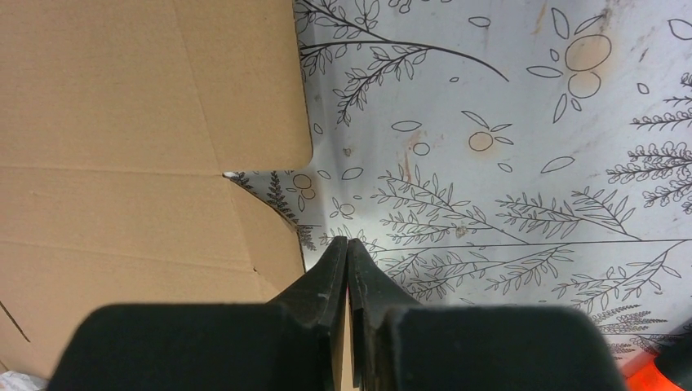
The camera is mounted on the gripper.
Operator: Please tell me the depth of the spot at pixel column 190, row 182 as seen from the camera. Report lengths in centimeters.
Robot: 18 centimeters
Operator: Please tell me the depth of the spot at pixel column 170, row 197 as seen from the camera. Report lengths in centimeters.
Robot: 19 centimeters
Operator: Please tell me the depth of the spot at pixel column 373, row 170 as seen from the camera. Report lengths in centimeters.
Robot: 15 centimeters
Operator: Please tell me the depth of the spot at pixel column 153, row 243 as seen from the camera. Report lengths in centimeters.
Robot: 21 centimeters
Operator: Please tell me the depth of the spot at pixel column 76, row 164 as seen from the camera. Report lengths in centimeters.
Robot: 19 centimeters
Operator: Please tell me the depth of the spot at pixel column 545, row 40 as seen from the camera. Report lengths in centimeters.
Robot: 11 centimeters
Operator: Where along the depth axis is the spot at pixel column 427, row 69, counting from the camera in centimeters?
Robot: 13 centimeters
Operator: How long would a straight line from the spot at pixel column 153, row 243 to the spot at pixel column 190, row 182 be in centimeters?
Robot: 6 centimeters
